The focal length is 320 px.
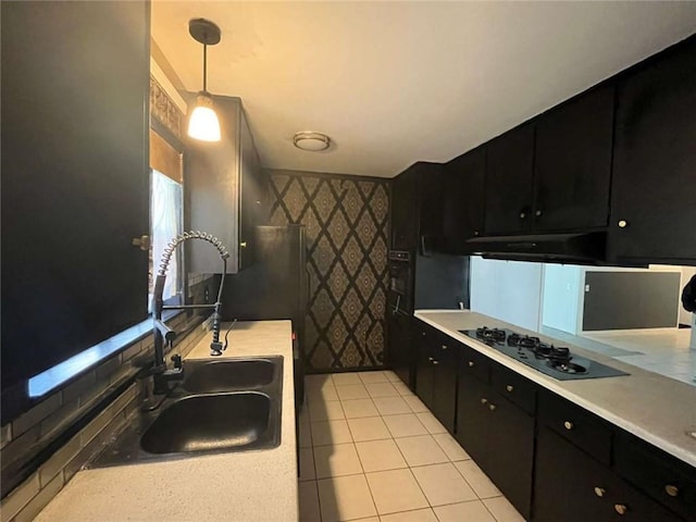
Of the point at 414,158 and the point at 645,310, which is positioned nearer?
the point at 414,158

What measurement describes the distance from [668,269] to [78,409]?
6.92 meters

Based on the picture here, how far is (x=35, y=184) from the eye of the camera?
535mm

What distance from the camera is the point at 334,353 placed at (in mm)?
3855

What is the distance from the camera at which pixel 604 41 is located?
1281mm

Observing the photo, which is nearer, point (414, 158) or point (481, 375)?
point (481, 375)

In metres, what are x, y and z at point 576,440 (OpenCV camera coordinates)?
(1.03, 0.81, 1.44)

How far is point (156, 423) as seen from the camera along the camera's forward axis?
112 centimetres

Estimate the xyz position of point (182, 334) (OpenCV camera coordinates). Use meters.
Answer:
(-0.94, 0.41, 1.80)

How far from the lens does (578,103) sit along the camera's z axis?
175 cm

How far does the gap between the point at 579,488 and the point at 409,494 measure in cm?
97

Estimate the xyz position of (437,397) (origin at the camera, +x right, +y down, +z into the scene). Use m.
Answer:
(0.79, 1.21, 2.82)

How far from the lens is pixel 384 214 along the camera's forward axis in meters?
3.95

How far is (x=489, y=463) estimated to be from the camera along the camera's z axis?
6.86 ft

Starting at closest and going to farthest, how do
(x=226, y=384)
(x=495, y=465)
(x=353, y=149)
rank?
(x=226, y=384)
(x=495, y=465)
(x=353, y=149)

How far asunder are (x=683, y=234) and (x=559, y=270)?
4042 millimetres

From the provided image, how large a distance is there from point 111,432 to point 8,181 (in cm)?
86

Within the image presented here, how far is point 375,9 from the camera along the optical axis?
44.3 inches

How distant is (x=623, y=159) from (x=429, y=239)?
1.79 m

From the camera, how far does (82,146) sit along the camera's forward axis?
2.12 feet

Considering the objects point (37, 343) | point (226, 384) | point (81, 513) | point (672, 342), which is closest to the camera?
point (37, 343)

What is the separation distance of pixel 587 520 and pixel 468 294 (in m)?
2.19

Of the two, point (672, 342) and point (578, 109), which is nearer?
point (578, 109)
